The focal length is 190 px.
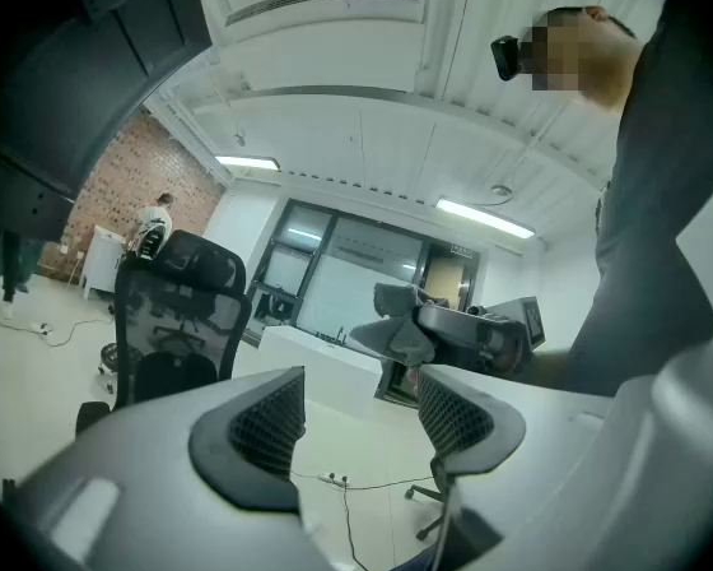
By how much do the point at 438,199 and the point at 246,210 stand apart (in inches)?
127.19

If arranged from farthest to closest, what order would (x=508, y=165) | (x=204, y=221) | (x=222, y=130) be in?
(x=204, y=221), (x=222, y=130), (x=508, y=165)

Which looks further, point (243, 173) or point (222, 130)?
point (243, 173)

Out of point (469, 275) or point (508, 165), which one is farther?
point (469, 275)

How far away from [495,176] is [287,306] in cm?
350.1

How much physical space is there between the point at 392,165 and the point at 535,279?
282.9cm

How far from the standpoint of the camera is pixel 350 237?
3281 millimetres

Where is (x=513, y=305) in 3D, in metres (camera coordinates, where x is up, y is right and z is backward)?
(-0.026, 0.189, -0.192)

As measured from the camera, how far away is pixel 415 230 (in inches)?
120.52

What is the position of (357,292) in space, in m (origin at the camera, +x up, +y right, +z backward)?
(-0.113, 0.009, -3.082)

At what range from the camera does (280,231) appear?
3395mm

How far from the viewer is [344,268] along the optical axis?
10.427 ft

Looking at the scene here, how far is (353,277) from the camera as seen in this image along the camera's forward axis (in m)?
3.137

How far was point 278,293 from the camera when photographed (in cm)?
317.5

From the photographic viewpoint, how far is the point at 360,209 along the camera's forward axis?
10.144 ft

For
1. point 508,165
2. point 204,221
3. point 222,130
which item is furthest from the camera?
point 204,221

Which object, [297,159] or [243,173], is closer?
[297,159]

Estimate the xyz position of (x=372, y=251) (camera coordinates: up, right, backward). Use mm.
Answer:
(573, 269, -3206)

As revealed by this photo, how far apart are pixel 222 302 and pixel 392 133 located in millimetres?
2168

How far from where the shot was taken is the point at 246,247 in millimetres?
3010

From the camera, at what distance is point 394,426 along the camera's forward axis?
6.377 feet

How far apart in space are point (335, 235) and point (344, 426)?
282.2cm

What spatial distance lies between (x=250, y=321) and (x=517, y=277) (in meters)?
4.586
